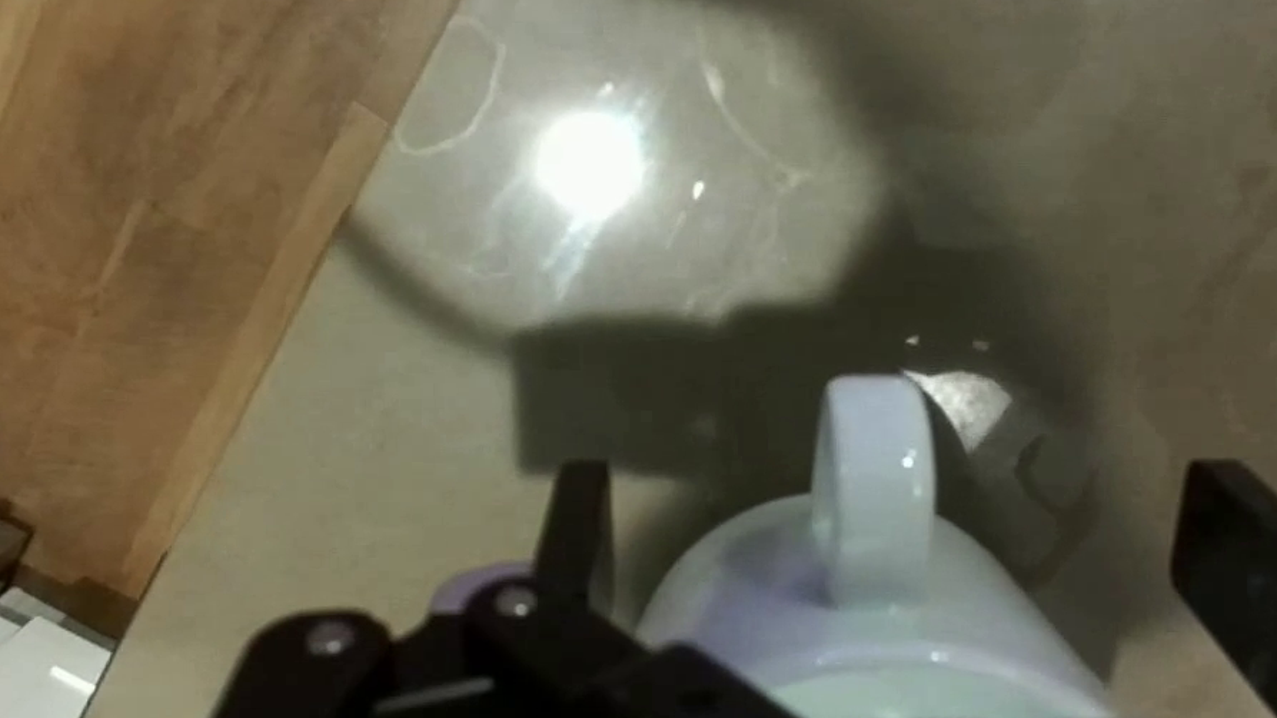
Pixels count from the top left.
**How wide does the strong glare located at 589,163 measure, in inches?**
0.8 inches.

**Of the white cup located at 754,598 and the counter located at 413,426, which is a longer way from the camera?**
The counter.

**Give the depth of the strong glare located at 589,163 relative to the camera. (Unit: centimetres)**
18.1 centimetres.

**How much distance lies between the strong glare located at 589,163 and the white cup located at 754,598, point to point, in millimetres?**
79 millimetres.

